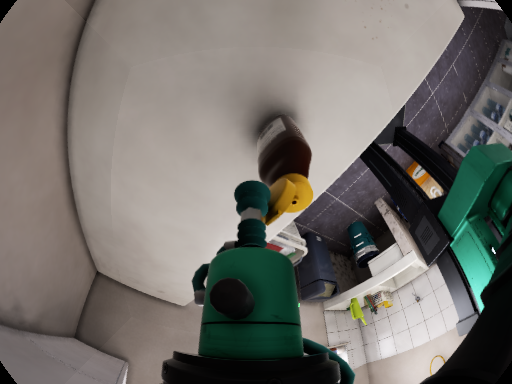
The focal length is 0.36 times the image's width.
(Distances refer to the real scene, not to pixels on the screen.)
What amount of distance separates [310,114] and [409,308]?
90.00 inches

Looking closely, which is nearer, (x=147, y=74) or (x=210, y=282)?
(x=210, y=282)

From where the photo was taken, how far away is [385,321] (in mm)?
1368

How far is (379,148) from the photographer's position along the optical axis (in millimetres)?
754

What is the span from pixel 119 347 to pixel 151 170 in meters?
1.058

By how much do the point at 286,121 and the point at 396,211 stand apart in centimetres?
223.0

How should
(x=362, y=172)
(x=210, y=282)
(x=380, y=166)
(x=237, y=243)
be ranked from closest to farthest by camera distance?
(x=210, y=282), (x=237, y=243), (x=380, y=166), (x=362, y=172)

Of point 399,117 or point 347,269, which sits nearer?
point 399,117

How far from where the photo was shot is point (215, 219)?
0.426m

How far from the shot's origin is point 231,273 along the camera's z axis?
0.203 ft

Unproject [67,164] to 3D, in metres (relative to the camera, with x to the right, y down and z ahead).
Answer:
(-0.511, -0.074, 0.309)

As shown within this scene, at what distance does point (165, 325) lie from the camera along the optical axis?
812mm

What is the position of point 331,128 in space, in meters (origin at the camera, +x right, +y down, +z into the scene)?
(0.129, -0.109, 0.286)

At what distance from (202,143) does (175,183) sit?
0.371 feet

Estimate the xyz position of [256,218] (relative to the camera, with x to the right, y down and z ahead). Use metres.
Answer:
(0.000, 0.015, 0.101)

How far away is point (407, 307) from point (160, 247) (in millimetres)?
2337

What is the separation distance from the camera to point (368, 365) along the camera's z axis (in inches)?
45.79

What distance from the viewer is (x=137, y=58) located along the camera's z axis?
0.651 feet

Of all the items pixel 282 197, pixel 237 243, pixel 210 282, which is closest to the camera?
pixel 210 282

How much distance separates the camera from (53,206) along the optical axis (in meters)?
0.286

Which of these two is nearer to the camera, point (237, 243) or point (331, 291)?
point (237, 243)

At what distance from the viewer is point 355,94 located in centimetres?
24.4

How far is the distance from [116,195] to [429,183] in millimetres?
2072
